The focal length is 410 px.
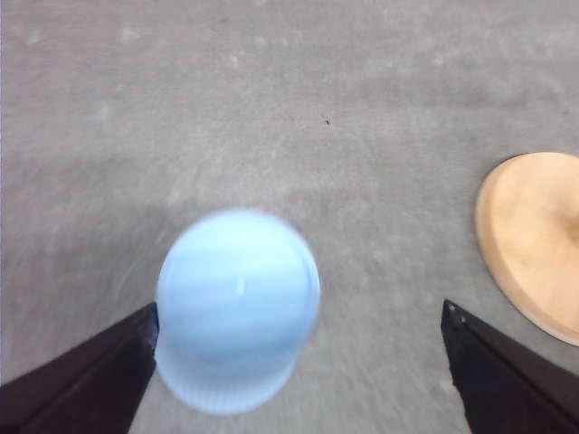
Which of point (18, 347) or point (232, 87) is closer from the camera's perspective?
point (18, 347)

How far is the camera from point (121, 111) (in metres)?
0.291

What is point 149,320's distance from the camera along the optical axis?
4.47 inches

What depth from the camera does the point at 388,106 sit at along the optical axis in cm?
33.9

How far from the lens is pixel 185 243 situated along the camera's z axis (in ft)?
0.486

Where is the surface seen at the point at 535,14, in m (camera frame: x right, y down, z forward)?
(0.242, -0.209, 0.426)

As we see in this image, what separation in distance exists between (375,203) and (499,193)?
0.096 m

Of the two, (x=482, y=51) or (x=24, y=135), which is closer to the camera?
(x=24, y=135)

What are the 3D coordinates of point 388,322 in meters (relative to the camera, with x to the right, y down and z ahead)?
(0.056, 0.069, 0.266)

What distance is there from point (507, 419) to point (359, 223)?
0.204m

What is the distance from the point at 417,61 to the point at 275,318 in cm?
30.4

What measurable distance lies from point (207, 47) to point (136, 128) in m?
0.094

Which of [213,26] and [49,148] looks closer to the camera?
[49,148]

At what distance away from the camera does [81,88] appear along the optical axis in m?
0.293

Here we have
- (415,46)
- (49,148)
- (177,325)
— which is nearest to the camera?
(177,325)

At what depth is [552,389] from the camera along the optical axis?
0.261 feet

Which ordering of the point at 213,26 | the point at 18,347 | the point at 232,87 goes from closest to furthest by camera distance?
the point at 18,347 < the point at 232,87 < the point at 213,26

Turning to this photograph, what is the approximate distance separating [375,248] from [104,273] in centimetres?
17.4

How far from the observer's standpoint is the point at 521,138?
0.352 m

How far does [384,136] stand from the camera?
0.327m

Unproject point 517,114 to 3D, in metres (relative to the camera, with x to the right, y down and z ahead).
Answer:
(0.189, -0.090, 0.362)

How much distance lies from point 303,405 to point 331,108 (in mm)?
217

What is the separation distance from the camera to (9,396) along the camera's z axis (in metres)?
0.076
